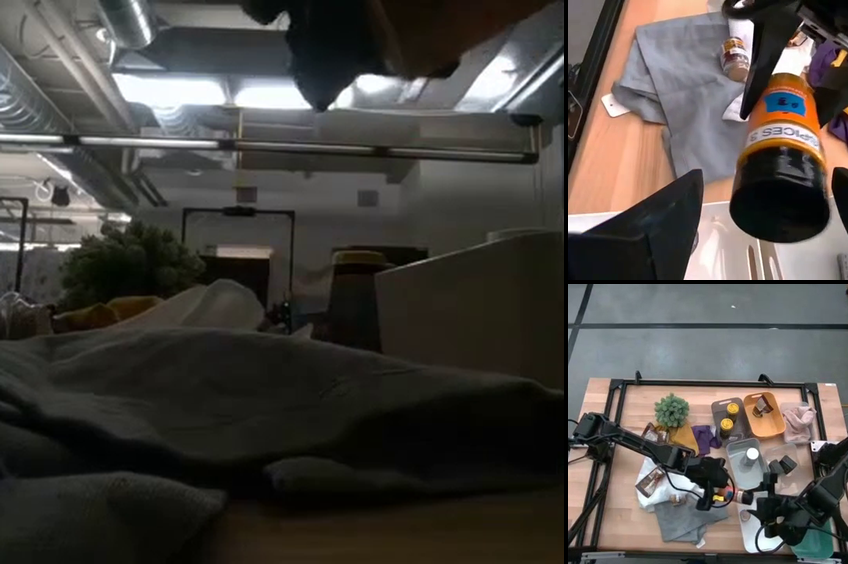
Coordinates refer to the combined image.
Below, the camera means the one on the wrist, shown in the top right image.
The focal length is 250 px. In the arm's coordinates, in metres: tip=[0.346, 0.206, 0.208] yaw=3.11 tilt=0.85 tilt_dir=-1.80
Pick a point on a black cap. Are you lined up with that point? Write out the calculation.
Black cap: at (781, 197)
Where the gripper would land, going straight down: (763, 182)
Offset right in the picture ≈ 0.007 m
Offset up in the picture ≈ -0.007 m
Picture right, in the arm's axes = (cos(yaw), sin(yaw)) = (cos(3.11), sin(3.11)) = (-1.000, 0.032)
Picture up, in the arm's axes = (-sin(yaw), cos(yaw)) = (-0.032, -1.000)
Move = offset right * picture right + offset up * picture up = 0.007 * (-1.000, 0.032) + (-0.007) * (-0.032, -1.000) = (-0.007, 0.007) m
New position = tip + move = (0.346, 0.206) + (-0.007, 0.007) = (0.339, 0.213) m
Distance to move = sqrt((-0.007)^2 + 0.007^2) = 0.010 m
Lined up (within 0.02 m)? 0.010 < 0.02, so yes
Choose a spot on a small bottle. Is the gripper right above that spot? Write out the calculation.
Small bottle: at (735, 59)
Where the gripper would land, going straight down: (763, 182)
Offset right in the picture ≈ 0.020 m (measured in the arm's xy plane; from this camera angle, the point appears left of the landing spot)
Offset up in the picture ≈ 0.234 m
Picture right, in the arm's axes = (cos(yaw), sin(yaw)) = (cos(3.11), sin(3.11)) = (-1.000, 0.032)
Picture up, in the arm's axes = (-sin(yaw), cos(yaw)) = (-0.032, -1.000)
Move = offset right * picture right + offset up * picture up = 0.020 * (-1.000, 0.032) + 0.234 * (-0.032, -1.000) = (-0.027, -0.233) m
New position = tip + move = (0.346, 0.206) + (-0.027, -0.233) = (0.319, -0.027) m
Distance to move = sqrt((-0.027)^2 + (-0.233)^2) = 0.235 m
Lined up (within 0.02 m)? 0.235 >= 0.02, so no
